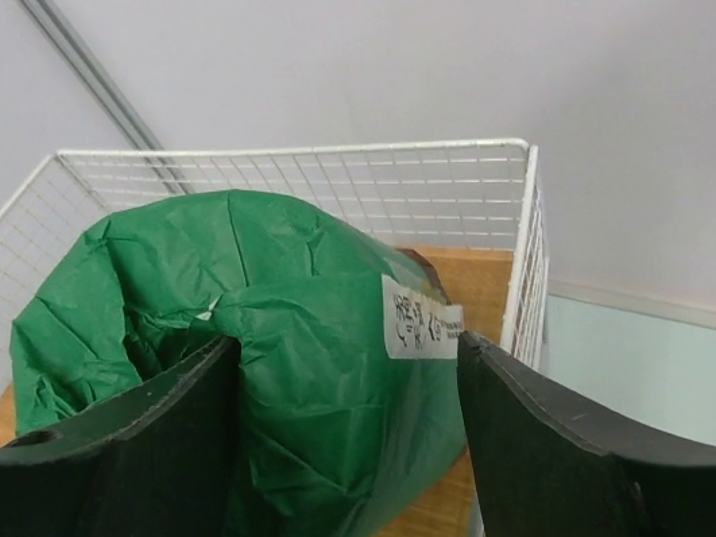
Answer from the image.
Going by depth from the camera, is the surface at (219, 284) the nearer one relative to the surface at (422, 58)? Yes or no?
yes
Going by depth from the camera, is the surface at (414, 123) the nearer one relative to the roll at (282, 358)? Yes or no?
no
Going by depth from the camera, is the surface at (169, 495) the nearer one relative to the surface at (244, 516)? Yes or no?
yes
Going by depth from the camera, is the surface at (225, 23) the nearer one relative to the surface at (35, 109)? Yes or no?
yes
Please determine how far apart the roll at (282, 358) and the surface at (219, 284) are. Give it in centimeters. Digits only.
2.8
